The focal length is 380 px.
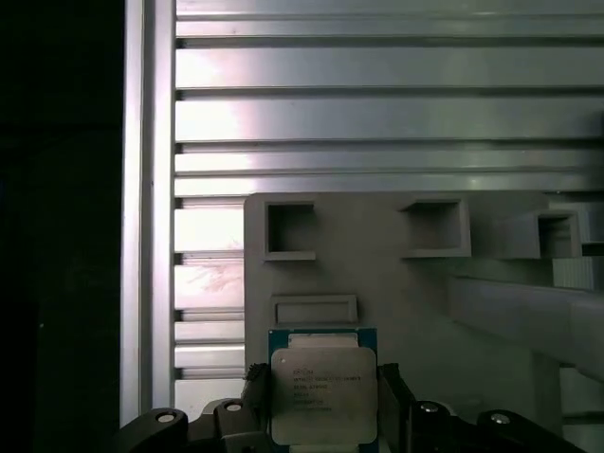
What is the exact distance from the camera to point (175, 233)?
267mm

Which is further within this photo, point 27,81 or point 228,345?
point 27,81

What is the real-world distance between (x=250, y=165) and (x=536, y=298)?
193 mm

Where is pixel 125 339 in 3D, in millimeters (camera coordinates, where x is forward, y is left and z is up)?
(258, 123, -79)

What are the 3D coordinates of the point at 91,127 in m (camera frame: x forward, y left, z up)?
(1.108, 0.625, 0.294)

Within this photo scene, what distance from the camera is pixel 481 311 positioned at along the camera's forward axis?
0.719 ft

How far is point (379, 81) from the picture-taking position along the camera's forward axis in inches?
10.97

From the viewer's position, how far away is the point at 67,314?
107.6 centimetres

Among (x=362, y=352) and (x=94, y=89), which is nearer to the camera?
(x=362, y=352)

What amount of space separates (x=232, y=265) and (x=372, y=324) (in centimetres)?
10.5

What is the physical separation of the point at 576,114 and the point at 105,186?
113.4cm

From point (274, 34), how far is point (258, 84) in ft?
0.14

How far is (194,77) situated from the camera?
276 millimetres

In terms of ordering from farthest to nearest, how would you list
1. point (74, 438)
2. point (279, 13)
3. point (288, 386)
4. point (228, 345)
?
point (74, 438), point (279, 13), point (228, 345), point (288, 386)

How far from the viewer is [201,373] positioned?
26.0cm

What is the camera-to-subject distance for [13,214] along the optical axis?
109.2 centimetres

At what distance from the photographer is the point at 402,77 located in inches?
11.01
